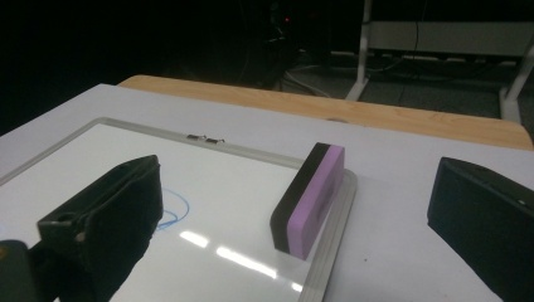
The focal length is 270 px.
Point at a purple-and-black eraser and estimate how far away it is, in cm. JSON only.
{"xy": [301, 210], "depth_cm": 21.8}
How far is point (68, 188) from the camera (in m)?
0.350
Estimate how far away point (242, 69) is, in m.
1.854
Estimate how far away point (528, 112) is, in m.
1.329
